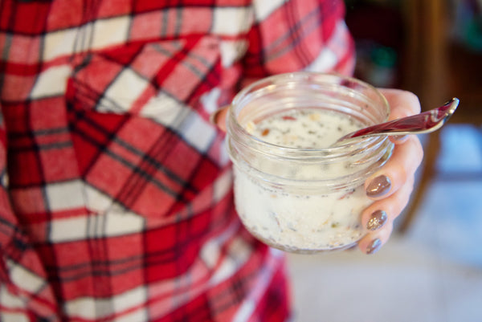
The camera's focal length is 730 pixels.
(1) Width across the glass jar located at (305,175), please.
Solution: Measured across, the glass jar located at (305,175) comes to 0.085 meters.
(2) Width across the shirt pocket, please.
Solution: Measured across, the shirt pocket comes to 0.112 meters.
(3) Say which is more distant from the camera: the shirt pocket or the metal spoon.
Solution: Of the shirt pocket and the metal spoon, the more distant from the viewpoint is the shirt pocket.
